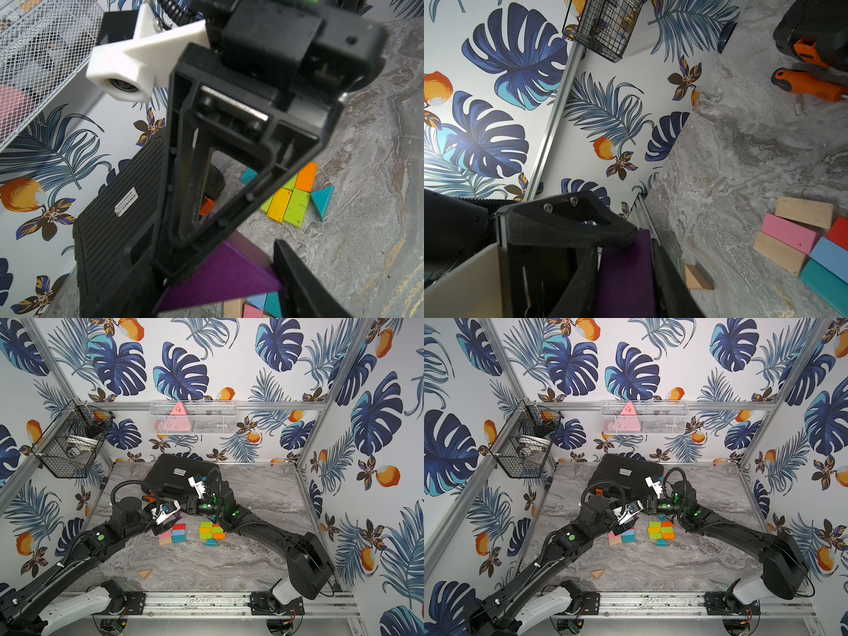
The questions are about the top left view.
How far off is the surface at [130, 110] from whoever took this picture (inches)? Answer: 23.4 in from the camera.
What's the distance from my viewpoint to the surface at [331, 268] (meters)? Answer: Maybe 0.271 m.
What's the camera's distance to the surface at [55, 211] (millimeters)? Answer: 514 mm.
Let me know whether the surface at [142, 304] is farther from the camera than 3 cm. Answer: yep
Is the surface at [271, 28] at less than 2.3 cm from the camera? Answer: nope
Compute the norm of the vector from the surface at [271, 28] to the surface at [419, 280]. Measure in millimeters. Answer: About 353 mm, straight-line.
